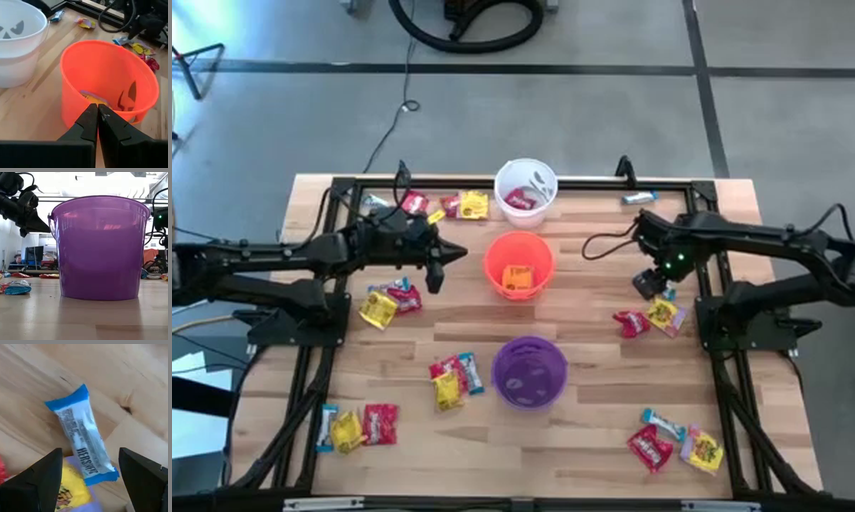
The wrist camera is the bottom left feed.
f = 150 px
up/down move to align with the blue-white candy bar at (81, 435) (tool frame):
9 mm up
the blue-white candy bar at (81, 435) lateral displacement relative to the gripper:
8 mm to the left
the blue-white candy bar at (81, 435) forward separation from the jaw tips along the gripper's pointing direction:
13 mm
